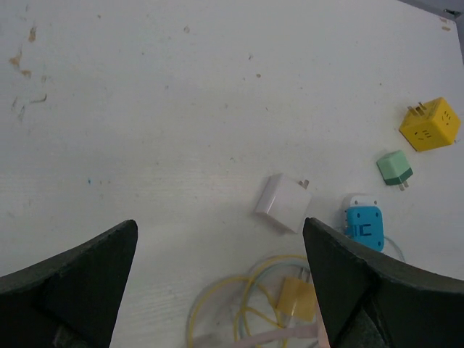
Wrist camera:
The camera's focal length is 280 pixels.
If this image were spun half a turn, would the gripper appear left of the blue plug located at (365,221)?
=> no
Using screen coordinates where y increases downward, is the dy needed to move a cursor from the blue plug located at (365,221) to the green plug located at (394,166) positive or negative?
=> negative
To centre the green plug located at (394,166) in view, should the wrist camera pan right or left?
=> right
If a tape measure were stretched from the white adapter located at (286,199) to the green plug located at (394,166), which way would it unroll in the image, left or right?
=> right
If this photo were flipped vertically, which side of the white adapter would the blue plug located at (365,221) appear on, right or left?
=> right
